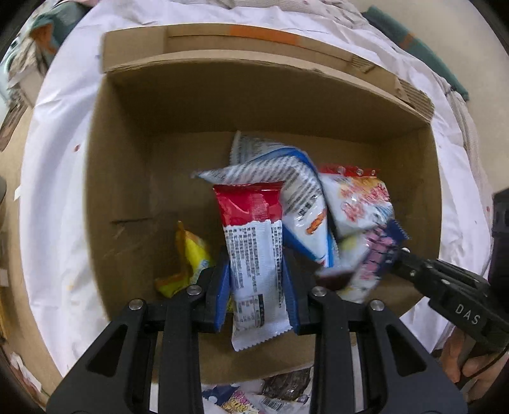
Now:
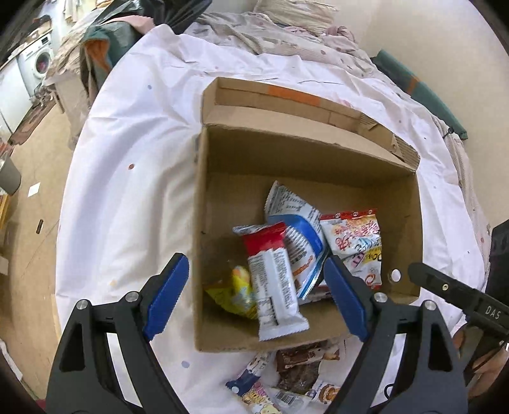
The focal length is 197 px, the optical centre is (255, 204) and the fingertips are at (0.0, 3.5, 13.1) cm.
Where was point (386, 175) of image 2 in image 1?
[392, 126]
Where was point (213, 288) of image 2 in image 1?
[168, 284]
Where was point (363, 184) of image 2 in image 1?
[363, 137]
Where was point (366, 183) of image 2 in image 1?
[367, 135]
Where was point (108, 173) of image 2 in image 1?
[56, 161]
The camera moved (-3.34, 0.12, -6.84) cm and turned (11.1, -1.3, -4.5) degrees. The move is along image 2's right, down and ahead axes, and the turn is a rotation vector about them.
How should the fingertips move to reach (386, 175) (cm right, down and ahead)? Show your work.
Match in image 1: (392, 126)
Lens distortion: too large to triangulate
Depth by eye: about 23.1 cm
Right of the camera: about 18.5 cm
Down from the camera: about -4.1 cm
Offset = (right, down, depth) - fingertips = (18.5, -4.1, 23.1) - (0.0, 3.5, 13.1) = (18.5, -7.6, 10.0) cm
Between the fingers? no
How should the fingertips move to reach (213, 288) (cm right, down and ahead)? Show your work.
Match in image 1: (168, 284)
Lens distortion: too large to triangulate
Depth by eye: about 20.2 cm
Right of the camera: about -4.7 cm
Down from the camera: about 9.4 cm
Offset = (right, down, depth) - fingertips = (-4.7, 9.4, 20.2) - (0.0, 3.5, 13.1) = (-4.7, 5.9, 7.1) cm
Between the fingers? no
